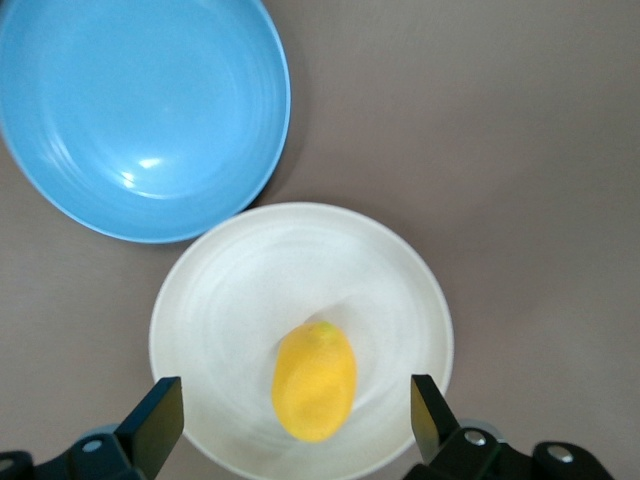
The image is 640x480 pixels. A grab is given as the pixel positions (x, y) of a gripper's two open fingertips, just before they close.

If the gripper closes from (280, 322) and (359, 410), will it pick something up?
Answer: Yes

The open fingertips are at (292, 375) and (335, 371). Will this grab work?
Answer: No

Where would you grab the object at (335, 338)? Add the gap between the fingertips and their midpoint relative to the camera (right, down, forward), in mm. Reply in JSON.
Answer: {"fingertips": [[257, 379], [369, 366]], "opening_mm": 79, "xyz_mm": [-6, 91, 268]}

